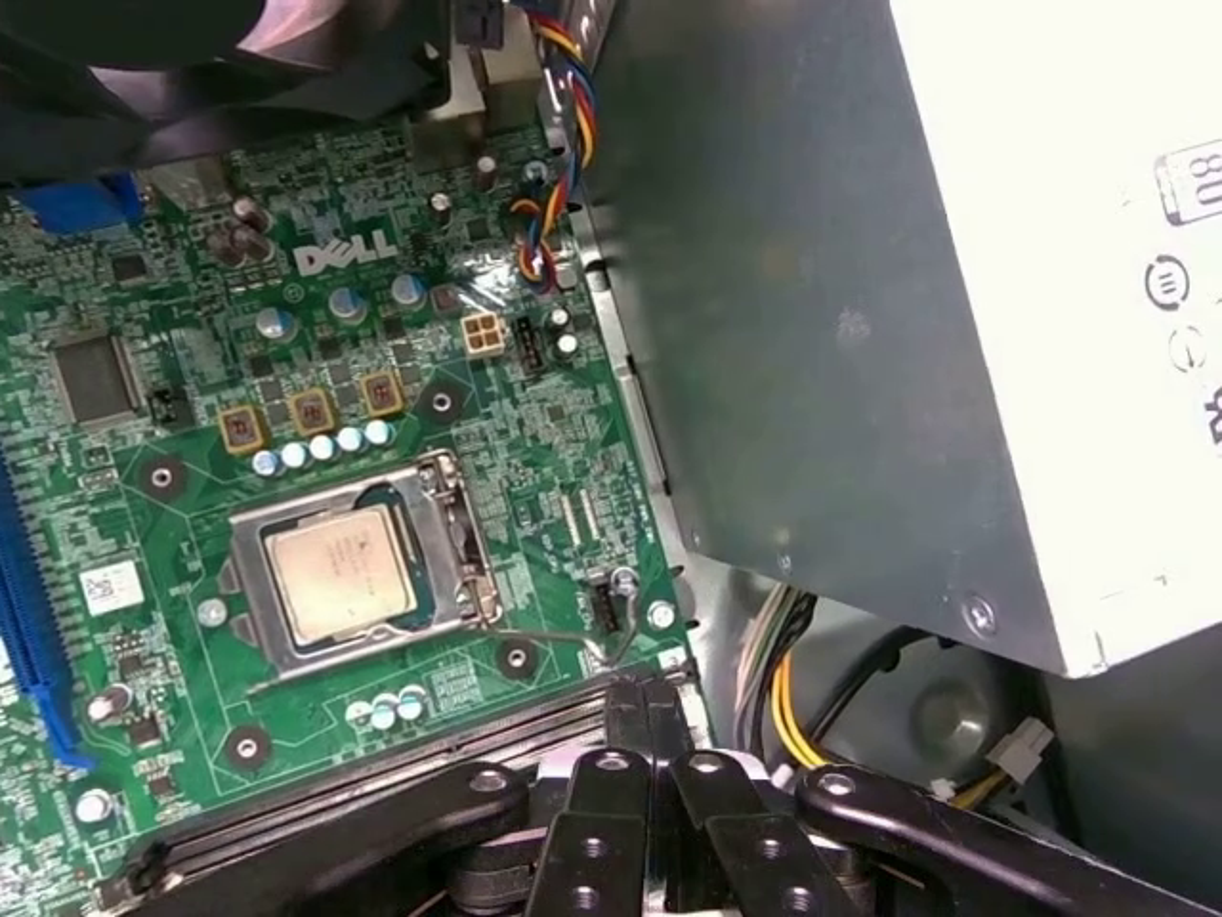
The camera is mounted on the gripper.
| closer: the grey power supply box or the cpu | grey power supply box |
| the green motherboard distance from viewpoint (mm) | 198 |
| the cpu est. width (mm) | 33 |
